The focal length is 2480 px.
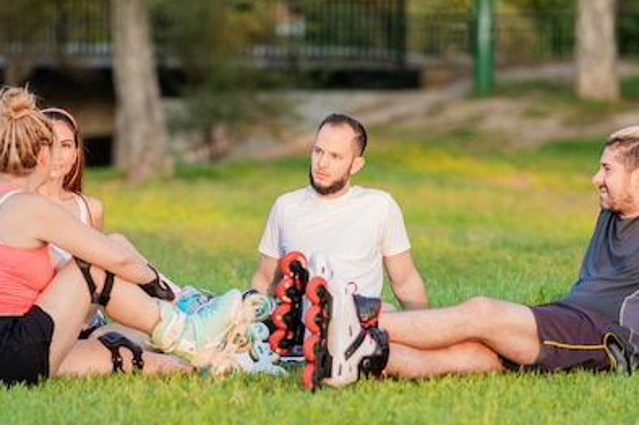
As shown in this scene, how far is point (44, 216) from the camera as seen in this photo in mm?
11123

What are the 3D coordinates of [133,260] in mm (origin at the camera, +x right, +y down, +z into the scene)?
(-846, 218, 11280)

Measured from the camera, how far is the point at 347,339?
34.8ft

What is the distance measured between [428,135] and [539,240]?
1974 centimetres

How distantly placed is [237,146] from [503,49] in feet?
43.6

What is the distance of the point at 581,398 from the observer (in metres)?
10.7

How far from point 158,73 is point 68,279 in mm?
39673

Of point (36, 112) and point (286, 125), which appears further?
point (286, 125)

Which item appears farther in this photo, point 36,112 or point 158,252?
point 158,252

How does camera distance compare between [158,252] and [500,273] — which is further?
[158,252]

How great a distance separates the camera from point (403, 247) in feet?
40.6

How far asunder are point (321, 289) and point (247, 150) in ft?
126

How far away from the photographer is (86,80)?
5239cm

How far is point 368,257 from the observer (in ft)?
40.3

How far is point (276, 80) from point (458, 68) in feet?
17.1

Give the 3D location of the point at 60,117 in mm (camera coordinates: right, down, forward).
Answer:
(-1400, -513, 13415)

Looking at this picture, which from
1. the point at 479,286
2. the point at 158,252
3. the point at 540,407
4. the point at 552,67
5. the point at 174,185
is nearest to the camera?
the point at 540,407

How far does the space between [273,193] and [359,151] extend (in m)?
20.8

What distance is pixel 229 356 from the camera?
11516 millimetres

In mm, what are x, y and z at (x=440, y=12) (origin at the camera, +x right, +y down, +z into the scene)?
(2765, -4583, 56757)

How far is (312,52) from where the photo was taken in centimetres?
5202

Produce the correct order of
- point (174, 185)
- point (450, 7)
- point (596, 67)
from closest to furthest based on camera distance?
point (174, 185)
point (596, 67)
point (450, 7)

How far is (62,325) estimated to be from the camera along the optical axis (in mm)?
11148
